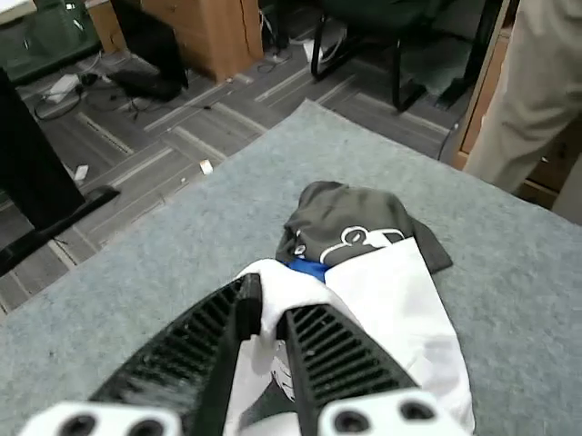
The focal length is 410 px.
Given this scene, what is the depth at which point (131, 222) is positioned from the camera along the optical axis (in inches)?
57.76

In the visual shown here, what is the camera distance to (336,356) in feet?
0.31

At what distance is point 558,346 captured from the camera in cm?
38.6

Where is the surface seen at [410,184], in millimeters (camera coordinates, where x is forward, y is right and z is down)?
(544, 172, -39)

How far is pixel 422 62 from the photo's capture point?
1873mm

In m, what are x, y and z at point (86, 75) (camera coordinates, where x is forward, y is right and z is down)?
(2.179, -1.013, -0.727)

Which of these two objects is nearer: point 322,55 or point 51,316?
point 51,316

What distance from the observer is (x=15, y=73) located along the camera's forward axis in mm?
2130

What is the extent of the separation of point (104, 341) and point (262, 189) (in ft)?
0.90

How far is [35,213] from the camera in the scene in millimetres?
1371

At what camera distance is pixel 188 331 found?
100mm

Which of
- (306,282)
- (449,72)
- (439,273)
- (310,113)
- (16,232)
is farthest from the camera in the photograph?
(449,72)

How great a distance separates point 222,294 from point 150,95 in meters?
2.05

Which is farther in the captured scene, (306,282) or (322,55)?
(322,55)

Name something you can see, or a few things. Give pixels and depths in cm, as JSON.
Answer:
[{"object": "dark grey shirt", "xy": [350, 227], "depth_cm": 45.9}]

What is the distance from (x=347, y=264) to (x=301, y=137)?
0.28 meters

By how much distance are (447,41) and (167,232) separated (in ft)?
6.15

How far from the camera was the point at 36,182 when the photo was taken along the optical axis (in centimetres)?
132.1
